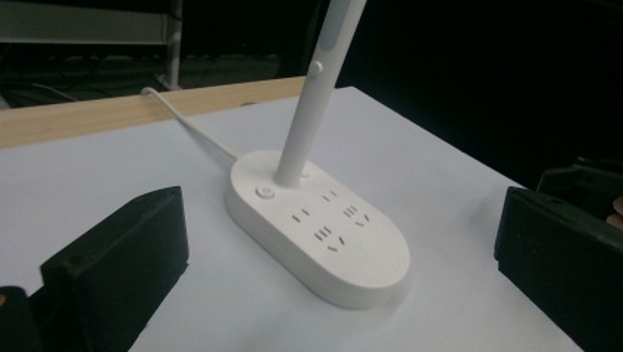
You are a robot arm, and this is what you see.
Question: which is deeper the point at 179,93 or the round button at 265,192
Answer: Looks like the point at 179,93.

